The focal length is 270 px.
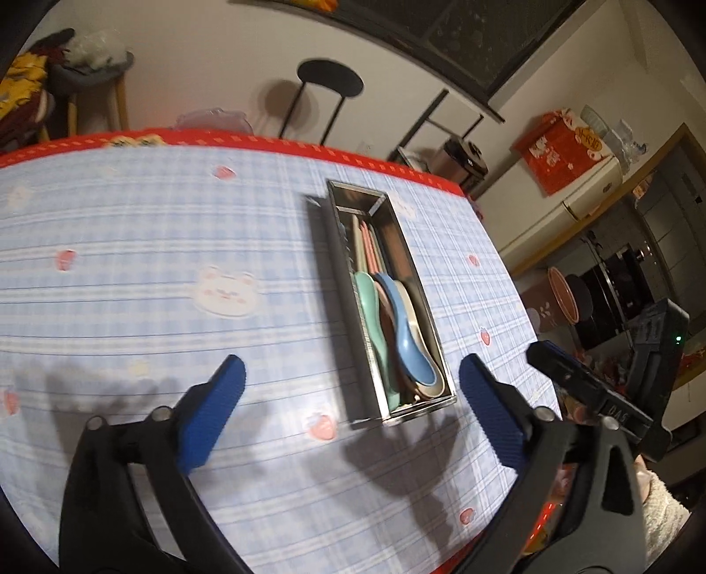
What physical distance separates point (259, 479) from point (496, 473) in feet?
1.02

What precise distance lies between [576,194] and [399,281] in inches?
64.22

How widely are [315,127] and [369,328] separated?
1.16m

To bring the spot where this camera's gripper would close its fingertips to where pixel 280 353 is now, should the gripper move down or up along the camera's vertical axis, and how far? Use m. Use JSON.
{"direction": "down", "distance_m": 0.028}

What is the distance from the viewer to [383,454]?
227 mm

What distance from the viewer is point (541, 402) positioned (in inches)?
15.30

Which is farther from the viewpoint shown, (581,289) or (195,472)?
(581,289)

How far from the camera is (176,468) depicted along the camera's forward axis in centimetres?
4.7

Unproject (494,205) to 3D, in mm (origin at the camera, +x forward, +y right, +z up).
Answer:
(1700, 1011, 556)

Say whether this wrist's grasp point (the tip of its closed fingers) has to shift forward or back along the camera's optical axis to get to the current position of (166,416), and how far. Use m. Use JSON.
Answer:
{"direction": "back", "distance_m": 0.066}

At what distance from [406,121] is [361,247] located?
1222mm

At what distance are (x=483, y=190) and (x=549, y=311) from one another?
1322 millimetres

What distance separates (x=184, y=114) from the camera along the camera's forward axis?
786 mm

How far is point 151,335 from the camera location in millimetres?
180

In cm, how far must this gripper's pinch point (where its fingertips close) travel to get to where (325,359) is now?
13.0

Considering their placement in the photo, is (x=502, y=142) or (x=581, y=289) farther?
(x=502, y=142)

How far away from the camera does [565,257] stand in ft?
8.75

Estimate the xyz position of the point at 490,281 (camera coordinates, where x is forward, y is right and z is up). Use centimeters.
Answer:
(47.9, 26.6, 0.4)

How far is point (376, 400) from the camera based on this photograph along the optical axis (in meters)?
0.22

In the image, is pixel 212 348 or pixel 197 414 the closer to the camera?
pixel 197 414

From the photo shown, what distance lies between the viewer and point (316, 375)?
0.787 ft

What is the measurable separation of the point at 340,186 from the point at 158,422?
323mm

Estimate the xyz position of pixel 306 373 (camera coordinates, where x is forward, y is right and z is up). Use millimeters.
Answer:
(236, -42, -82)

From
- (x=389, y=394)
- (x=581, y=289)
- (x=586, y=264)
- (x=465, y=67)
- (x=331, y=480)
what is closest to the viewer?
(x=331, y=480)

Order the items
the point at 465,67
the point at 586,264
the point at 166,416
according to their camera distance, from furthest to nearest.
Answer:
the point at 586,264 > the point at 465,67 > the point at 166,416

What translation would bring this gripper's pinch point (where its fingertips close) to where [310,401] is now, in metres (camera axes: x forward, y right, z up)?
(0.094, -0.038, -0.070)

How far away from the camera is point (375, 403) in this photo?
0.22 meters
